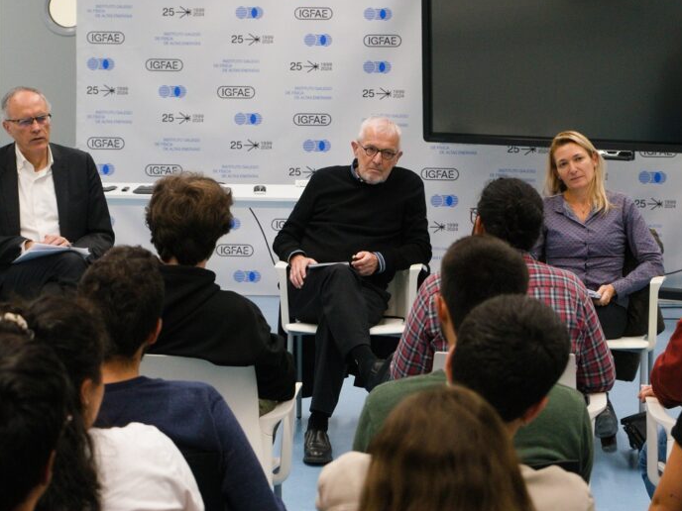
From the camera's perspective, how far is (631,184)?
22.9 feet

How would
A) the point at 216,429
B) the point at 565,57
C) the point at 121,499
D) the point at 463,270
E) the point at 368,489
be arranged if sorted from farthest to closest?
the point at 565,57, the point at 463,270, the point at 216,429, the point at 121,499, the point at 368,489

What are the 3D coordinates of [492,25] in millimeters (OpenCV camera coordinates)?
(866, -1320, 6595)

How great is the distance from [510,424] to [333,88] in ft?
17.8

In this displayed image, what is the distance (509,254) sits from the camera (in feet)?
8.36

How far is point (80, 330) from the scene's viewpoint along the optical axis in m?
1.85

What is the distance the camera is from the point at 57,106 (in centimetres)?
826

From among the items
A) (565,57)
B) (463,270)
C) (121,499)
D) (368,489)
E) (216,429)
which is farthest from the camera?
(565,57)

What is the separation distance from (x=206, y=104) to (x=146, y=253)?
490 cm

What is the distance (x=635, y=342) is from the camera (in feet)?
14.1

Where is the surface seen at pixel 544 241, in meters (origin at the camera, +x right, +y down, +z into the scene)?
(0.83, -0.06, 4.69)

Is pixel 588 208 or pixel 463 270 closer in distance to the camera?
pixel 463 270

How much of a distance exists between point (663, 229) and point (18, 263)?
4.06 meters

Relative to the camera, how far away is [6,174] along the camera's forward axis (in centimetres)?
485

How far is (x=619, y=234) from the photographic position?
15.1ft

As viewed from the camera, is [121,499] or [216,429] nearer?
[121,499]

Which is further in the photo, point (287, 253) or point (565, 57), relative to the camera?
point (565, 57)

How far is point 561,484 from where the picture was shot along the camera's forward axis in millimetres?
1677

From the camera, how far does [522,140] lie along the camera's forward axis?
659cm

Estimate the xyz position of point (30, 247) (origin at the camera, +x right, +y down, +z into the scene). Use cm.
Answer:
(-125, -3, 462)

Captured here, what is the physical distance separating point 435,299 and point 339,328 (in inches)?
53.4

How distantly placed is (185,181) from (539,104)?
385cm

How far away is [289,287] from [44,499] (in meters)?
3.05
